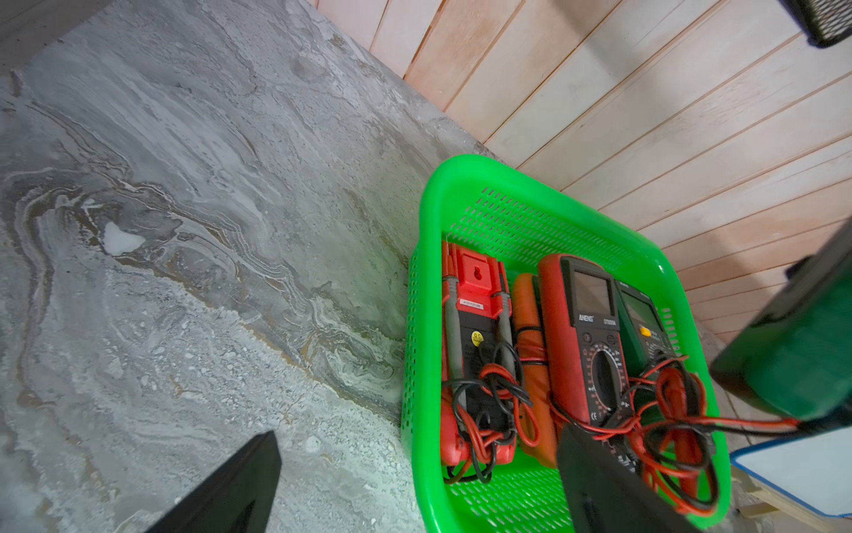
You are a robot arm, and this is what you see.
Give me the in-plane correction for aiming the gripper at the bright green perforated plastic basket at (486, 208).
2.4 inches right and 0.6 inches up to line up with the bright green perforated plastic basket.

What's the approach-axis offset to the bright green perforated plastic basket from the fingertips?
Approximately 8.0 inches.

